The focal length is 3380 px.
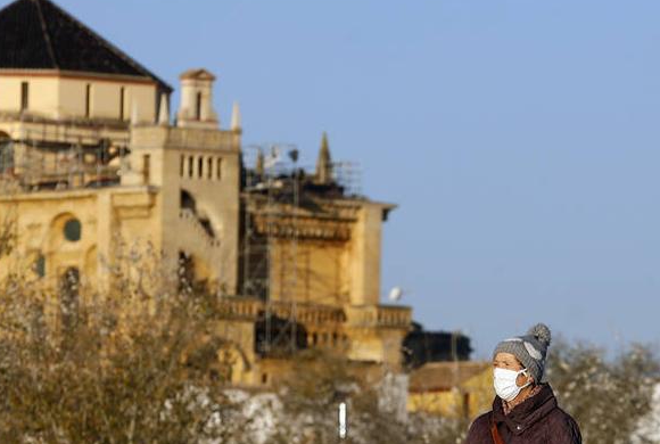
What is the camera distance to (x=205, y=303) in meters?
79.6

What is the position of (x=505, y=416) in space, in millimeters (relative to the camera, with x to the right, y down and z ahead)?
(784, 865, 15064)

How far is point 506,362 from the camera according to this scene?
49.2ft

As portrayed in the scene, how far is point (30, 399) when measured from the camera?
63047 millimetres

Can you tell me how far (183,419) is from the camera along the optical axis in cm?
6429

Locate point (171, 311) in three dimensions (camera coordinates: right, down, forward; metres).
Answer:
(-3.62, 2.04, 77.38)

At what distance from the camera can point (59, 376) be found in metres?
65.6

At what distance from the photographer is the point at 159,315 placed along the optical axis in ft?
258

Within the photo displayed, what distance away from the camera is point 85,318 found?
80.1m

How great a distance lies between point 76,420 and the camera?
6272 centimetres

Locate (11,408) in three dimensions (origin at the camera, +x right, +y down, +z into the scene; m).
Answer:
(-5.97, 3.49, 63.65)

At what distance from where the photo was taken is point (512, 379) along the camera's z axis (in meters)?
14.9
